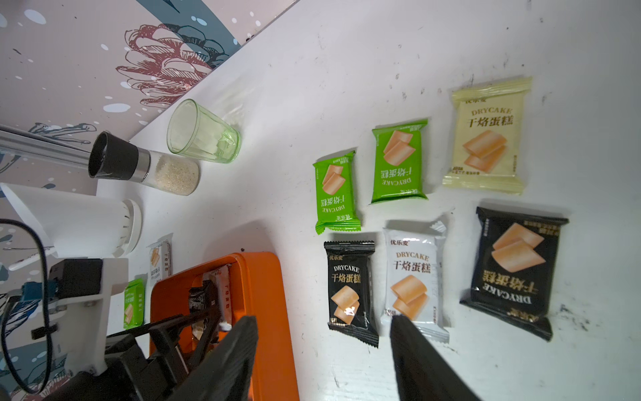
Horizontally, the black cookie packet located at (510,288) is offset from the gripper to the right.
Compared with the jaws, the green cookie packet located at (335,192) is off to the right.
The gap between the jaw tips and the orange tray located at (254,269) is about 17 centimeters.
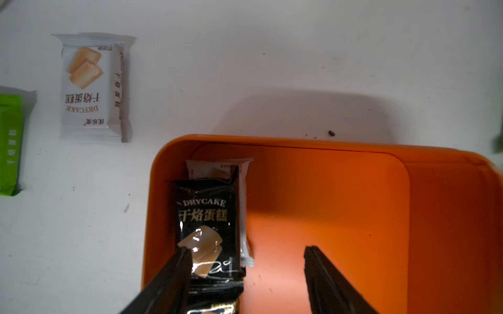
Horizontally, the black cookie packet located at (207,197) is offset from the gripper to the left.
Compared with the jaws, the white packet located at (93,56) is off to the left.
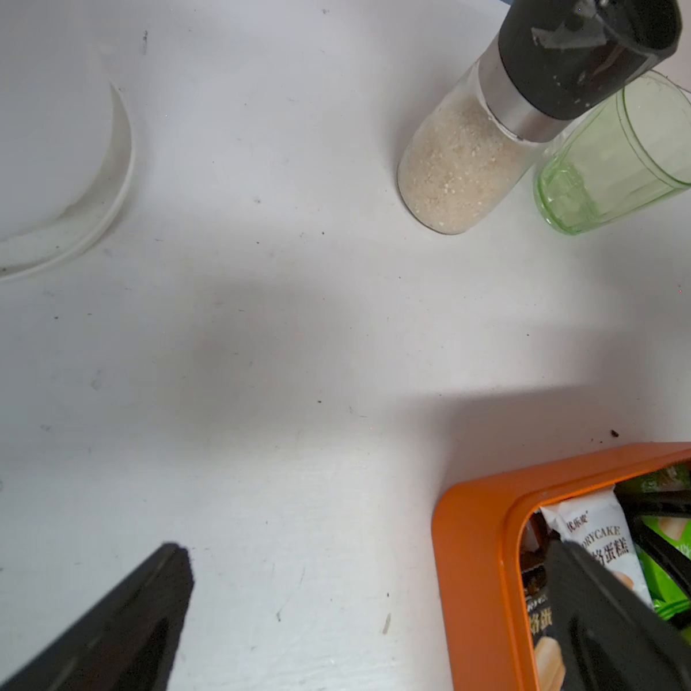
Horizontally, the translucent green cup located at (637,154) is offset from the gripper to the right.
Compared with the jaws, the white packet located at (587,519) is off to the right.
